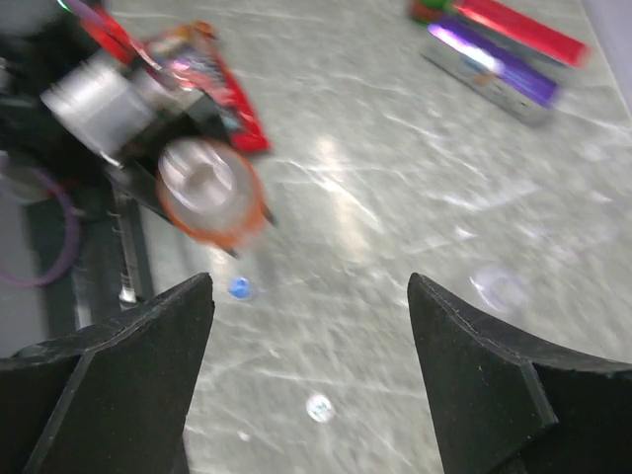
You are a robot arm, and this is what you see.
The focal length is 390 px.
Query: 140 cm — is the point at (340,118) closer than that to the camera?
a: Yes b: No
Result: a
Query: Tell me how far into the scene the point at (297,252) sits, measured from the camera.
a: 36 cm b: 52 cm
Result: b
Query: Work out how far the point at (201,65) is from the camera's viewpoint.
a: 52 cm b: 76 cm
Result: a
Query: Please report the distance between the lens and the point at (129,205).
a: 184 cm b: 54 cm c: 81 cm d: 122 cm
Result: b
